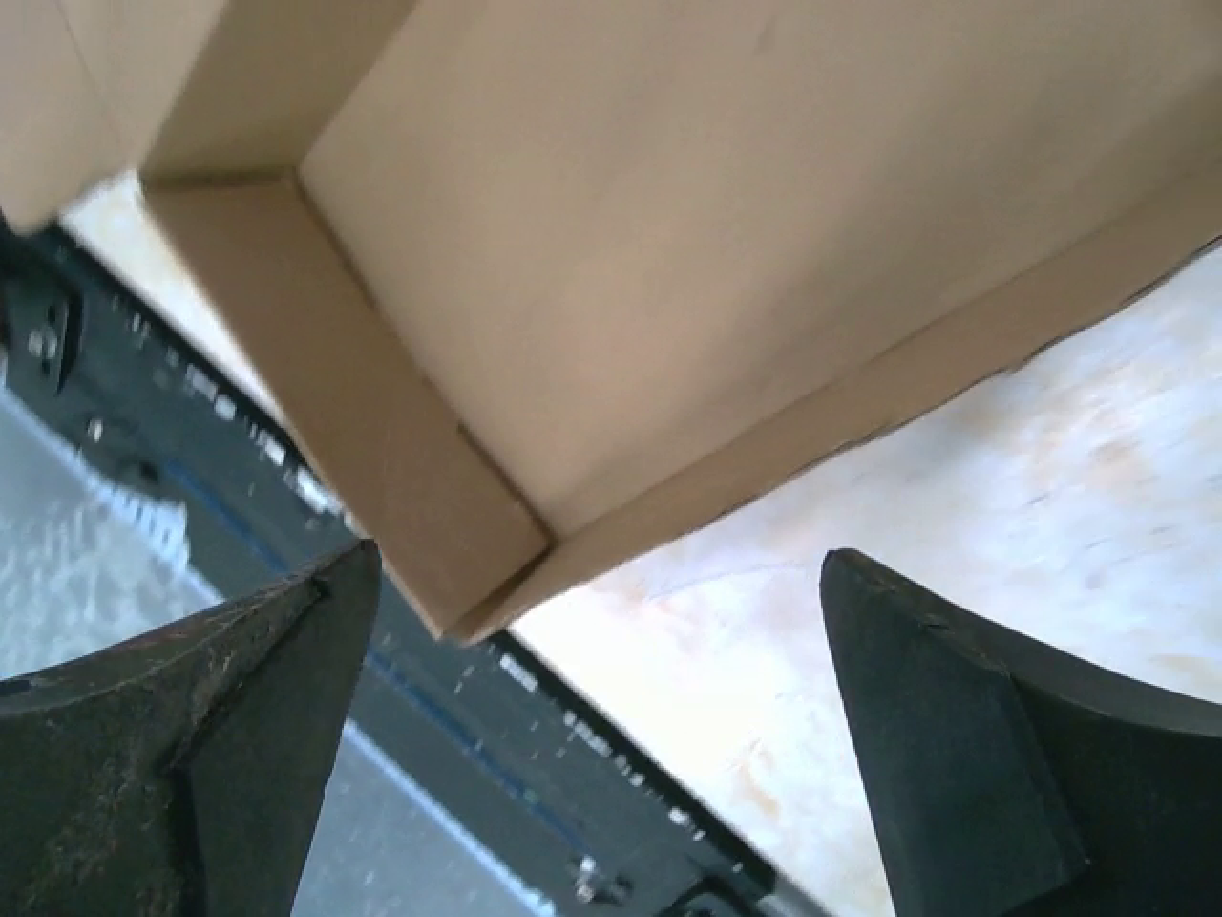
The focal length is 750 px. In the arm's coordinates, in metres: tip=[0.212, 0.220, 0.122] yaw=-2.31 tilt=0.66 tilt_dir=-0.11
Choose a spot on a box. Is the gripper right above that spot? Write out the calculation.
Box: at (566, 272)
Where the gripper would land: (739, 419)
Offset right in the picture ≈ -0.062 m
Offset up in the picture ≈ 0.044 m
Picture right, in the arm's axes = (cos(yaw), sin(yaw)) = (cos(-2.31), sin(-2.31)) = (-0.674, -0.739)
Picture up, in the arm's axes = (-sin(yaw), cos(yaw)) = (0.739, -0.674)
Move = offset right · picture right + offset up · picture up = -0.062 · (-0.674, -0.739) + 0.044 · (0.739, -0.674) = (0.074, 0.016) m
Goal = tip + move = (0.212, 0.220) + (0.074, 0.016) = (0.286, 0.236) m
Distance to move = √(0.074² + 0.016²) = 0.076 m
Lined up (within 0.02 m)? 0.076 ≥ 0.02, so no
